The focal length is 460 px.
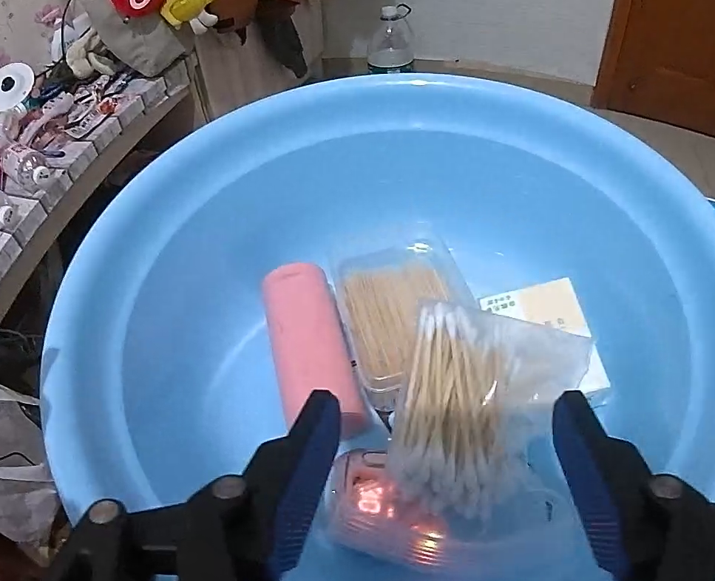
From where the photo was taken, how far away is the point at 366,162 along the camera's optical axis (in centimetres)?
23.4

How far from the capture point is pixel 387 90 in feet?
0.714

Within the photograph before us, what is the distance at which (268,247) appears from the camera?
0.236 meters

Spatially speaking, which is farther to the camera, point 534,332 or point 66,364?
point 534,332

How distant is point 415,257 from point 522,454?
13.5 cm

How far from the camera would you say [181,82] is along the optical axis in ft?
2.863

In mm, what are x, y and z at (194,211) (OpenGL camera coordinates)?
(-78, 36, -201)

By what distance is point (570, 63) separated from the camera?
127.6 cm

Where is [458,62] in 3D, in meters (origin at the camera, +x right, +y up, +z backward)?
(0.327, 0.807, -1.423)

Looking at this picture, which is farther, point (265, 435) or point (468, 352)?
point (265, 435)

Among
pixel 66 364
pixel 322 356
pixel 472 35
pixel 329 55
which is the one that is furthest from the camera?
pixel 329 55

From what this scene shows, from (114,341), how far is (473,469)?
137 millimetres

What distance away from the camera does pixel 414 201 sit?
0.798 feet

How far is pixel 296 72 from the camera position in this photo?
125.3 centimetres

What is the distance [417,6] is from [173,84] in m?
0.903

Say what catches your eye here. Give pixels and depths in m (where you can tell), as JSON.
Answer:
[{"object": "blue basin", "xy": [148, 290], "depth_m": 0.179}, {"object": "cotton-swab bag", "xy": [466, 401], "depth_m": 0.149}, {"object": "toothpick box", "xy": [392, 318], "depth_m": 0.220}, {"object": "lit red display", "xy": [384, 512]}]

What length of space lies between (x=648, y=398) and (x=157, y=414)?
0.190 metres

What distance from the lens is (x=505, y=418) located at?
0.479ft
